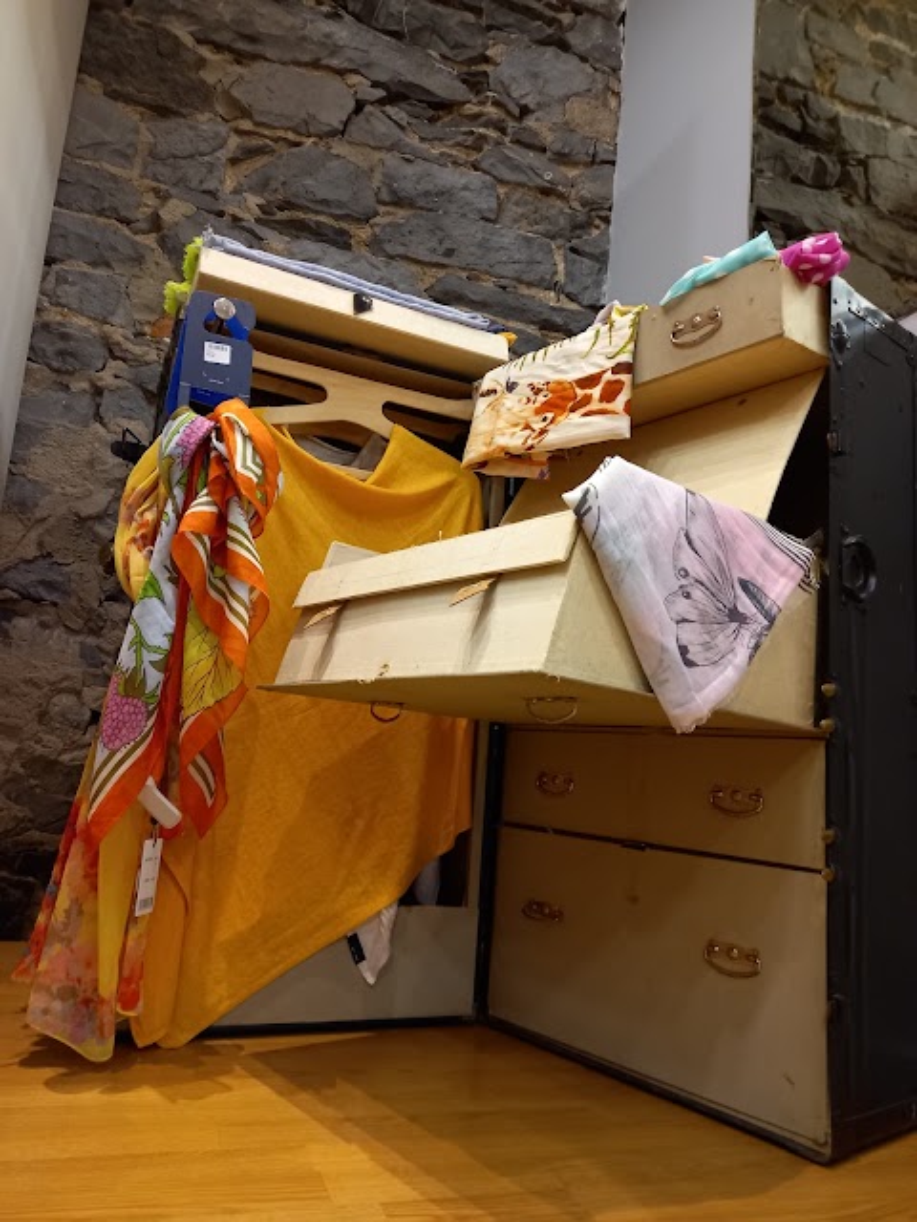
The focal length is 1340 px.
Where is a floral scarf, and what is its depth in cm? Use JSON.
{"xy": [157, 711], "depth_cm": 169.4}
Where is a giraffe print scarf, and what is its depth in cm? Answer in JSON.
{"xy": [554, 400], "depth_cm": 191.9}
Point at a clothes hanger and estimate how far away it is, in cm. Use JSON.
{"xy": [352, 400], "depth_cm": 206.9}
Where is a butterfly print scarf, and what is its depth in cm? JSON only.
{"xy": [688, 583], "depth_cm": 146.3}
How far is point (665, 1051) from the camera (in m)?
1.69
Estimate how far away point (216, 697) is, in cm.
167.6
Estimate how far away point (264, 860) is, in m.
1.84
